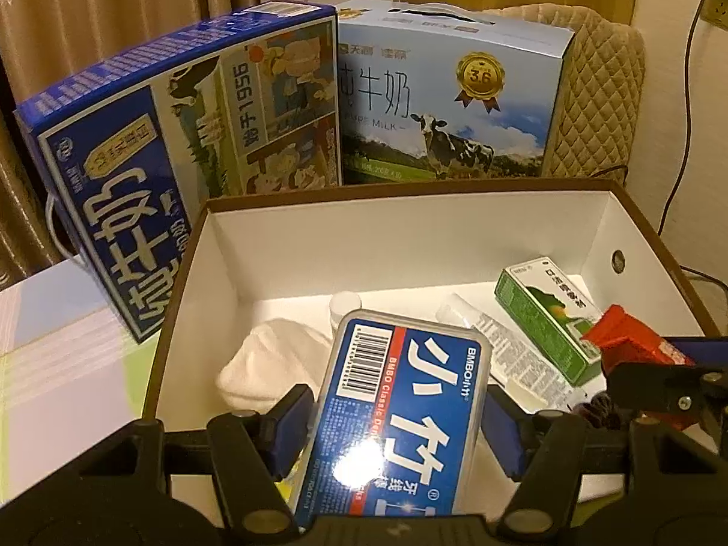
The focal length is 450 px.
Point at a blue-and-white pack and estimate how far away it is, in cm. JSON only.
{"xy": [403, 387], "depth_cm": 14.1}
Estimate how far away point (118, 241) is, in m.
0.30
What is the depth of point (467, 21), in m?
0.39
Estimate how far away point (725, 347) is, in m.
0.15
